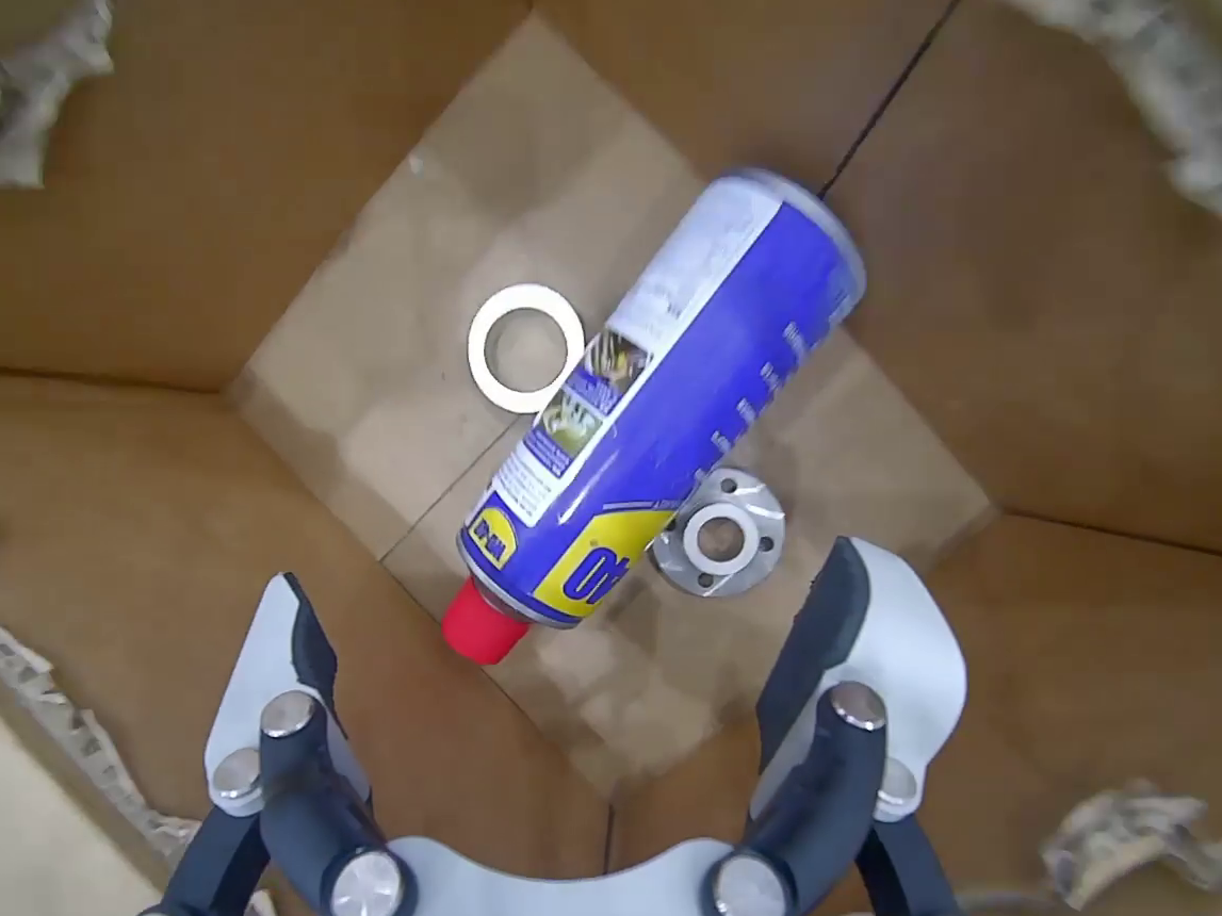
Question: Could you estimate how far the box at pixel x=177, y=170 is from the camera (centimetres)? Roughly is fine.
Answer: 15 cm.

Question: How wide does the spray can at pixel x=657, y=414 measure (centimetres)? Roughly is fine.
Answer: 6 cm.

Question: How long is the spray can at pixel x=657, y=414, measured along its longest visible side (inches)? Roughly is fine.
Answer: 6 in.

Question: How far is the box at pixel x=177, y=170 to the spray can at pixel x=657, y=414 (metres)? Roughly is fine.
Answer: 0.17 m.

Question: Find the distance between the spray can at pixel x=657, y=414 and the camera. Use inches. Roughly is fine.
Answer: 6 in.

